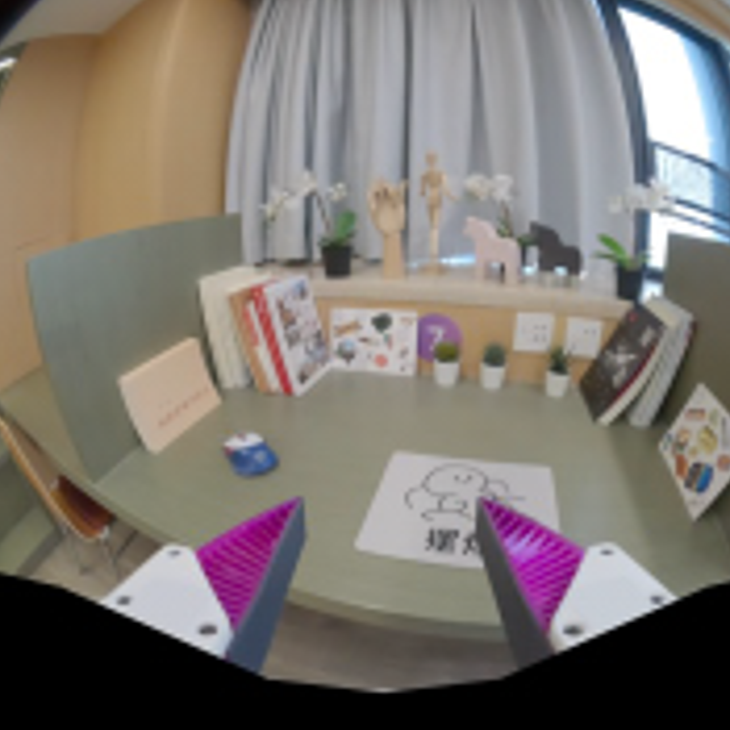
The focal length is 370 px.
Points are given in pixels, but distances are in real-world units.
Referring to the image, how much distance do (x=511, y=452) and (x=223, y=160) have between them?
1.300 m

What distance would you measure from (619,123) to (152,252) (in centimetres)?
132.3

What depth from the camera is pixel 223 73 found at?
0.937m

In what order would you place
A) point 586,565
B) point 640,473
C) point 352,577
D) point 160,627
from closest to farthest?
point 160,627
point 586,565
point 352,577
point 640,473

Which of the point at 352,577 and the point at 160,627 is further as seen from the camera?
the point at 352,577

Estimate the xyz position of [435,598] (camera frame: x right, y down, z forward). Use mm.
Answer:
(74, 255, 333)

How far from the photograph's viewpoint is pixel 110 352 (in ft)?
1.730

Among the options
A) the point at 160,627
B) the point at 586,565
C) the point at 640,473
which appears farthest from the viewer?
the point at 640,473

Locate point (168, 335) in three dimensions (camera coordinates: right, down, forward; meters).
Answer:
(-0.403, -0.059, 0.670)

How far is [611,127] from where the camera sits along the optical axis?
2.482 ft

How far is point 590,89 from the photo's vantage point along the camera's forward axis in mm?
725

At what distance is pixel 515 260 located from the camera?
0.756m

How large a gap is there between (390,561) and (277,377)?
1.625 feet

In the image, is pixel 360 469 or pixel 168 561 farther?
pixel 360 469

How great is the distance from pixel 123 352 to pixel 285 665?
3.068ft

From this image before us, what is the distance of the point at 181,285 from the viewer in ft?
2.248

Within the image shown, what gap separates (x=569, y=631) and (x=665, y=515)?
525 mm

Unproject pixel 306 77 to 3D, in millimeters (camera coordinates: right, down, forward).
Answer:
(-210, -950, 912)

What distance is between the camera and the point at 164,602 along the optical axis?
0.067 meters

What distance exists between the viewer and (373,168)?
3.287 feet

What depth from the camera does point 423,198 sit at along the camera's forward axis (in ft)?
3.363

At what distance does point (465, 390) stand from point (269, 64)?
1272 mm

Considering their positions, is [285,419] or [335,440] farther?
[285,419]
